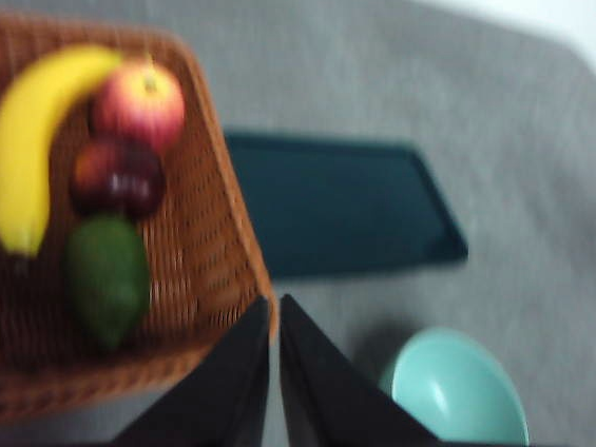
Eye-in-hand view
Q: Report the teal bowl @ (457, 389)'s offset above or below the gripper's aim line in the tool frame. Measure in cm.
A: 22.2 centimetres down
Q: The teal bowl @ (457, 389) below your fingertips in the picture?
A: yes
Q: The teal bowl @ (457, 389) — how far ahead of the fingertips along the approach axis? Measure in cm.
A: 21.5 centimetres
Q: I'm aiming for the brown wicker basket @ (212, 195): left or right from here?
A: left
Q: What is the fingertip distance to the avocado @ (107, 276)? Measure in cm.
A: 19.4 centimetres
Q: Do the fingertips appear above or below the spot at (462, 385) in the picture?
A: above
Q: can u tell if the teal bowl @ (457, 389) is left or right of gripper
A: right
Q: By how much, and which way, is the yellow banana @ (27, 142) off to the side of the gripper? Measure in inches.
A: 6.5 inches left
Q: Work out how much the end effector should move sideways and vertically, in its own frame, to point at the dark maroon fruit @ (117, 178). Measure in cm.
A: 10.7 centimetres left / 3.3 centimetres down
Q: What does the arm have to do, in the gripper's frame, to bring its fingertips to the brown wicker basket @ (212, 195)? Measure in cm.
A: 4.9 centimetres left / 5.9 centimetres down / 24.0 centimetres forward
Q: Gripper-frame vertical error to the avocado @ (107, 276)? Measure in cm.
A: 7.6 centimetres down
